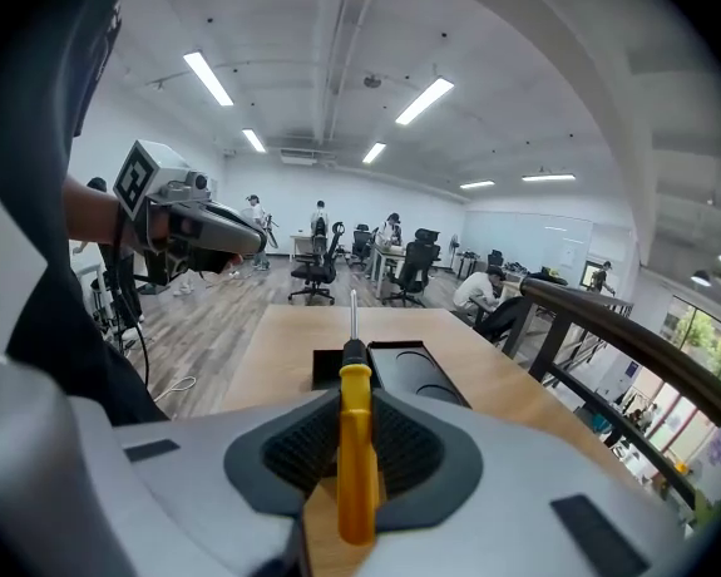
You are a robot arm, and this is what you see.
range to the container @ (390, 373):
0.345 metres
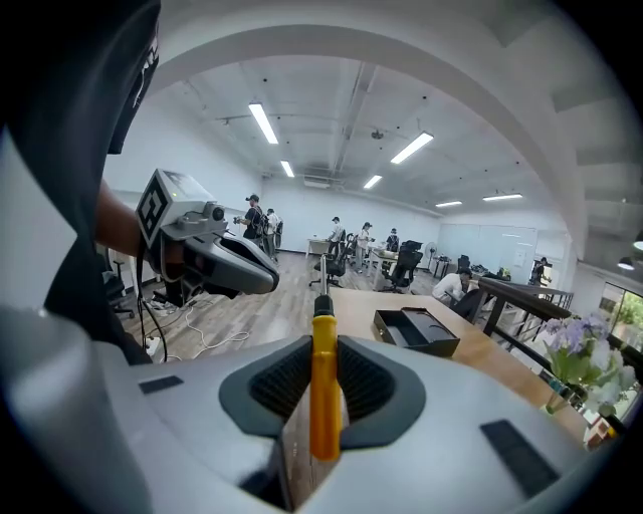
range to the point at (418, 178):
4.356 metres
